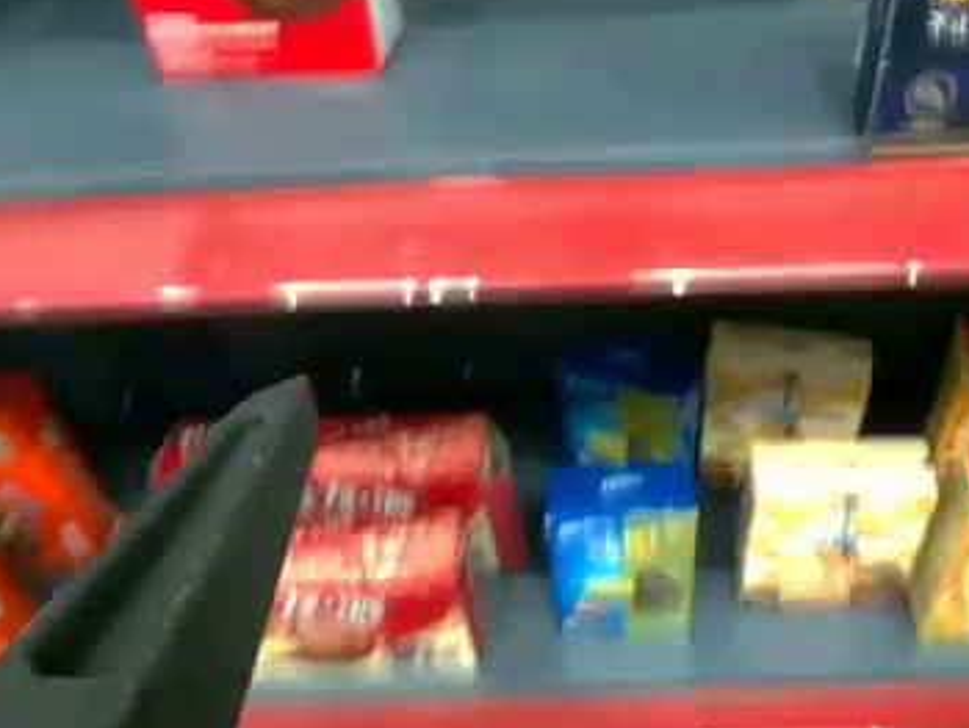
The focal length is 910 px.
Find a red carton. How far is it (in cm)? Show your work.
Location: (258, 4)
Endpoints: (137, 5), (397, 5)
Apparent size = 397 − 137 = 260 px
Real size ≈ 9.6 cm
Distance = focal length × real size / apparent size = 910 × 9.6 / 260 = 33.6 cm
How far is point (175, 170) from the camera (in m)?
0.313
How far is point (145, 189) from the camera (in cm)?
31.2
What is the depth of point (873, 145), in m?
0.309
